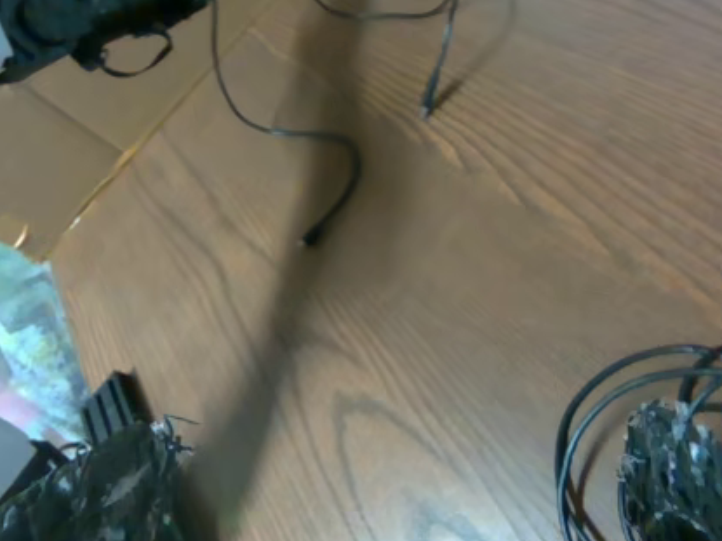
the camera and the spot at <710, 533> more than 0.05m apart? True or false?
true
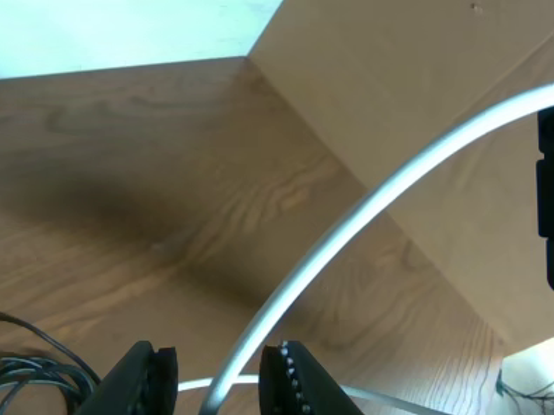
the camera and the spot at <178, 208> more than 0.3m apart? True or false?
true
